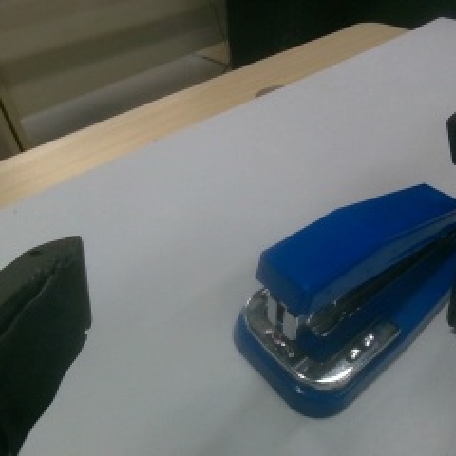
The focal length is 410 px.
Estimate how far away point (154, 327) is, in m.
0.190
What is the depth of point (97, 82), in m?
1.406
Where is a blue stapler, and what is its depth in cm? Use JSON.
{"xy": [354, 276], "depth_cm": 14.4}
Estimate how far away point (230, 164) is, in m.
0.284
